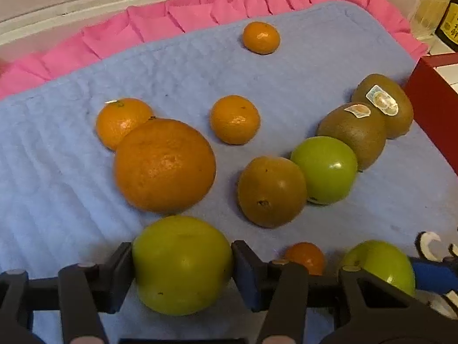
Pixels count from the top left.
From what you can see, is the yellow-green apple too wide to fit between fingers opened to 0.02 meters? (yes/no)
Yes.
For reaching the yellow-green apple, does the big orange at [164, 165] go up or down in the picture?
down
